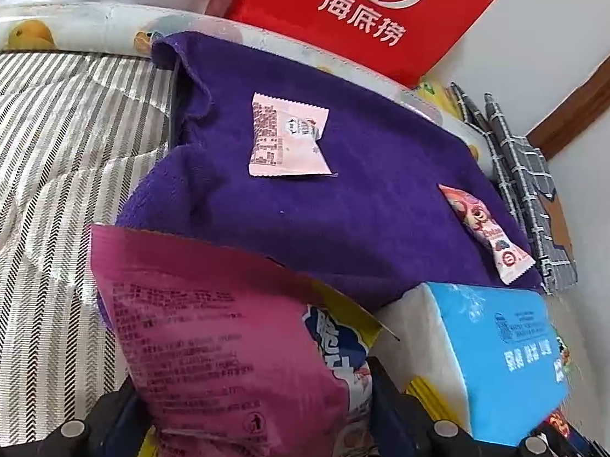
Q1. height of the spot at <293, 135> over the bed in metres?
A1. around 0.023m

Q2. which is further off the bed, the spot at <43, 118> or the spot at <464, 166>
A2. the spot at <464, 166>

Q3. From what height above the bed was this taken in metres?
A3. around 0.133m

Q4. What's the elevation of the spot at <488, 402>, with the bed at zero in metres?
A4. around 0.059m

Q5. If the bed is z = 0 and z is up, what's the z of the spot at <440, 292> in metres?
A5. around 0.055m

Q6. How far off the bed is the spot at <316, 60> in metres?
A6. around 0.041m

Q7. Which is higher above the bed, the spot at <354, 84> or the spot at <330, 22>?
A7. the spot at <330, 22>

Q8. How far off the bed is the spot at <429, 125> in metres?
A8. around 0.033m

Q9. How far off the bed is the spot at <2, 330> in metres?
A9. around 0.000m

